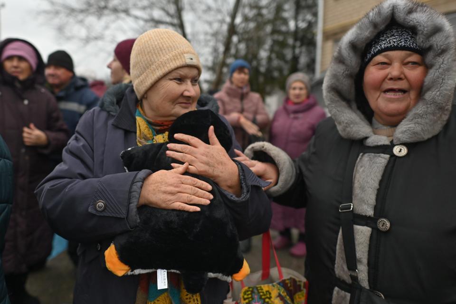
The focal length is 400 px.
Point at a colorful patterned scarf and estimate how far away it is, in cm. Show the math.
Position in the image: (150, 128)
Endpoints: (136, 118), (167, 140)
Size in the image = sqrt((167 - 136)**2 + (140 - 118)**2) = 38 px
Actual size ~ 10.5 cm
Distance = focal length * actual size / size in the image = 400 * 10.5 / 38 = 110.5 cm
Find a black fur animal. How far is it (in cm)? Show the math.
Position in the image: (178, 226)
Endpoints: (179, 117), (189, 292)
Size in the image = sqrt((189 - 179)**2 + (292 - 117)**2) = 175 px
Actual size ~ 40.7 cm
Distance = focal length * actual size / size in the image = 400 * 40.7 / 175 = 93.0 cm
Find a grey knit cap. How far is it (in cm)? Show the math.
Position in the image: (392, 42)
Endpoints: (365, 49), (415, 37)
Size in the image = sqrt((415 - 365)**2 + (49 - 37)**2) = 51 px
Actual size ~ 14.2 cm
Distance = focal length * actual size / size in the image = 400 * 14.2 / 51 = 111.4 cm
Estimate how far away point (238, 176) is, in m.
1.040
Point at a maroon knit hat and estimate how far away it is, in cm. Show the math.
Position in the image: (124, 52)
Endpoints: (125, 40), (128, 74)
Size in the image = sqrt((128 - 125)**2 + (74 - 40)**2) = 34 px
Actual size ~ 14.9 cm
Distance = focal length * actual size / size in the image = 400 * 14.9 / 34 = 175.3 cm
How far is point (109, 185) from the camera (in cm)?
97.2
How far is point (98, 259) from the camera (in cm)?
103.9
